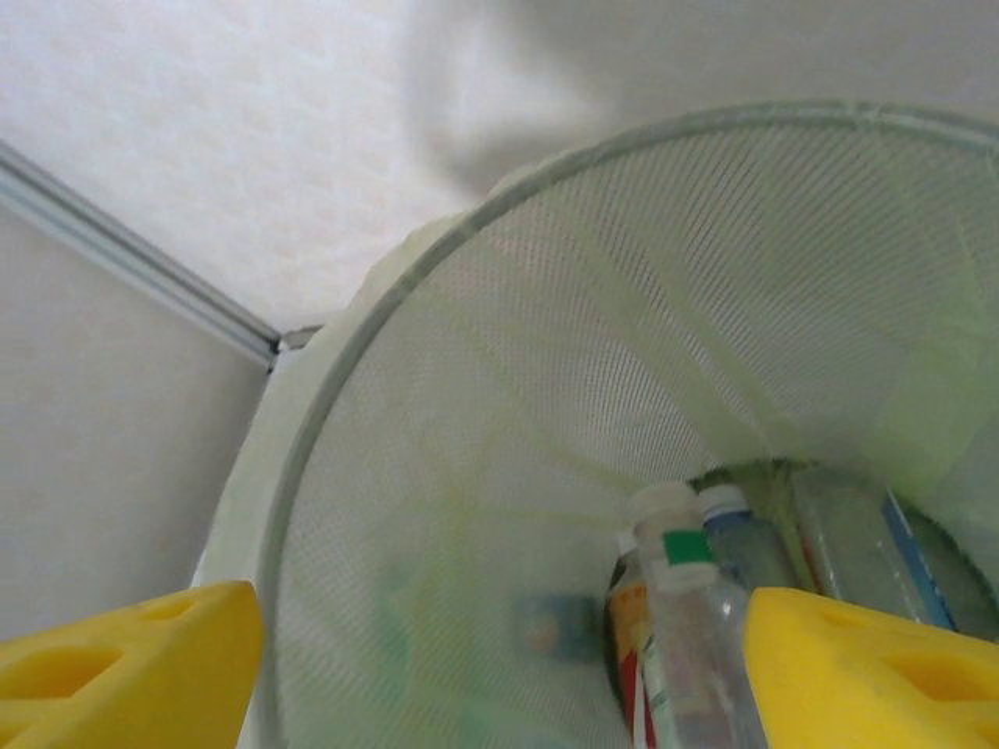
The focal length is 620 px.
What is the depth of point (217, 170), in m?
0.55
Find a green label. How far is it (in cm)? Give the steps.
Position in the image: (684, 546)
Edge pixels: (664, 549), (707, 545)
Apparent span = √((707 − 664)² + (549 − 545)²) = 43 px
Actual span ≈ 2.4 cm
Distance from the camera = focal length × actual span / apparent span = 620 × 2.4 / 43 = 34.6 cm
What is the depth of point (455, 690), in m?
0.25
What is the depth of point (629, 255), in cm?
25.4
